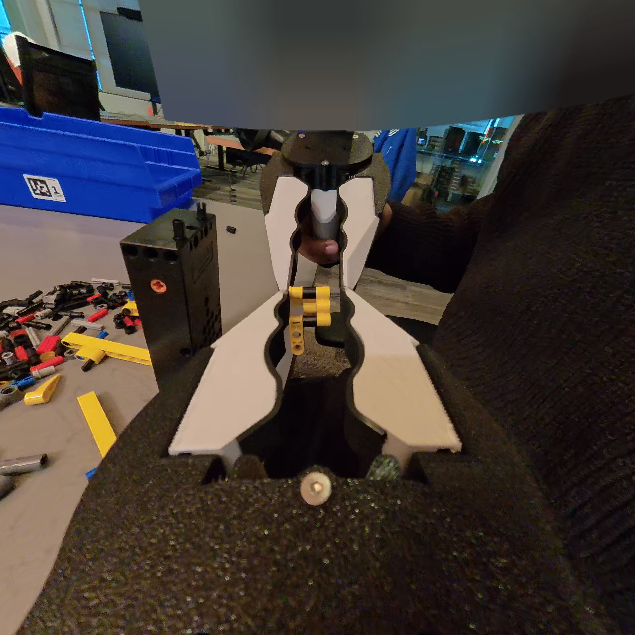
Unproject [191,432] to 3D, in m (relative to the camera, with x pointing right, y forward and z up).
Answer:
(-0.031, 0.066, -0.028)

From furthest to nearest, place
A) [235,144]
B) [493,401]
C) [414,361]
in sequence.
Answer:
[235,144] → [493,401] → [414,361]

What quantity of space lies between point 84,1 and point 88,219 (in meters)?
7.645

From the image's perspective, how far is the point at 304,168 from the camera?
0.670ft

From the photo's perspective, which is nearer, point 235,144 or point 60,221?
point 60,221

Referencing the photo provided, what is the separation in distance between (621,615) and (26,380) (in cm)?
29.9

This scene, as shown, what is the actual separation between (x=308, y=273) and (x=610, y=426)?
29.5 cm

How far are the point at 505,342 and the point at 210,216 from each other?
0.199m

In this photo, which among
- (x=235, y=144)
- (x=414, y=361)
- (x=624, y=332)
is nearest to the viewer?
(x=414, y=361)

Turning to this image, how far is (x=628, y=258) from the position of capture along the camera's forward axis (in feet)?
0.408

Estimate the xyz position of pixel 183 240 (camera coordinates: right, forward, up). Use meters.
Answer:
(-0.061, 0.121, 0.035)

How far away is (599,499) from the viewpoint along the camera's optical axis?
0.107 metres

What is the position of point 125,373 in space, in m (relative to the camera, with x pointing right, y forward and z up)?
(-0.130, 0.182, -0.038)

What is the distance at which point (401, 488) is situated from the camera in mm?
52

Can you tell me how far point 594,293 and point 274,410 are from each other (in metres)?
0.165

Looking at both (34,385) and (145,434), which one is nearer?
(145,434)

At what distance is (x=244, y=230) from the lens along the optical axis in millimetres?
441

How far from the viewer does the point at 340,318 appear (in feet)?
1.405

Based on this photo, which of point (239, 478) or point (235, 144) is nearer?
point (239, 478)

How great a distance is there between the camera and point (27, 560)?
0.347ft

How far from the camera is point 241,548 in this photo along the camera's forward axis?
4.4cm

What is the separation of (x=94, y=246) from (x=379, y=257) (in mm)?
344

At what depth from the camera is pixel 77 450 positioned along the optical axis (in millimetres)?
140
